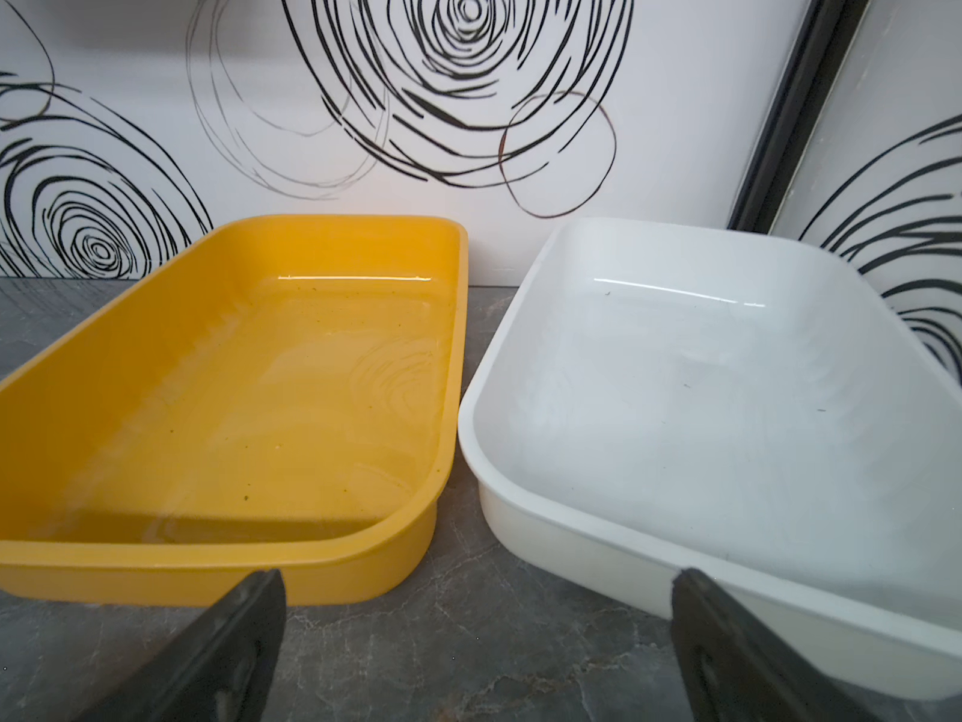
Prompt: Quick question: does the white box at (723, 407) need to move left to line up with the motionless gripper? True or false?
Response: True

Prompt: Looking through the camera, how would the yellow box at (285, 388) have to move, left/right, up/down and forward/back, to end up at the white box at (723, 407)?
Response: Right by 344mm, down by 13mm and back by 9mm

